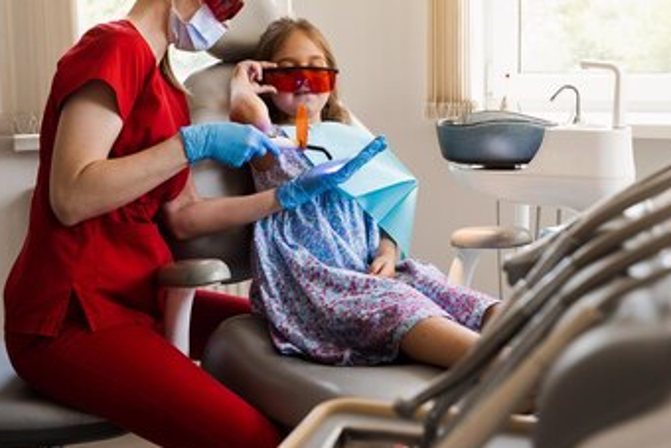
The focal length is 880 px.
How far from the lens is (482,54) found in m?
3.01

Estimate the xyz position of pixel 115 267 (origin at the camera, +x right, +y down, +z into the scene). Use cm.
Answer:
(-41, 8, 162)

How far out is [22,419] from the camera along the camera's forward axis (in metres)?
1.45

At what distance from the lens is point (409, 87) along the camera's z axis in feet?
9.98

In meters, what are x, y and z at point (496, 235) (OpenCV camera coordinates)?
(0.33, 0.02, 1.86)

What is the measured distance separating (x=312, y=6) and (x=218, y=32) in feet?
4.56

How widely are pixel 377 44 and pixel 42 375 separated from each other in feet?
6.34

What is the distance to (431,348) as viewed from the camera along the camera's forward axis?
1.52 metres

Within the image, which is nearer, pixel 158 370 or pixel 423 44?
pixel 158 370

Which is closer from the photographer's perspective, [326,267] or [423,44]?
[326,267]

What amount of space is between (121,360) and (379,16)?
1.93 m

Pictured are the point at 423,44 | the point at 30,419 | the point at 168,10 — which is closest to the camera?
the point at 30,419

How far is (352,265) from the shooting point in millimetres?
1839

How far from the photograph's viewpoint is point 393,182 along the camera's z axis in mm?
1955

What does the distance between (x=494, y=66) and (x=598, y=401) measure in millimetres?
2761

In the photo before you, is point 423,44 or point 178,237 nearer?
point 178,237

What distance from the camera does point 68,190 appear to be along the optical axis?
1.52 metres

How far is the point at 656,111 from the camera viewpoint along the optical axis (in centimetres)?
275

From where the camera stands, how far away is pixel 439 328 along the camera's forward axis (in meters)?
1.53

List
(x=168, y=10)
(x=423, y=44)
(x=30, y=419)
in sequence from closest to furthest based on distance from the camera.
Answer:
(x=30, y=419)
(x=168, y=10)
(x=423, y=44)

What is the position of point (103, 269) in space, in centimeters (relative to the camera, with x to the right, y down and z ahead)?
(-42, 8, 160)

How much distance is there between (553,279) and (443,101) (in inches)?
95.4

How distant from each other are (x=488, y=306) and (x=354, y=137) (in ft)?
1.72
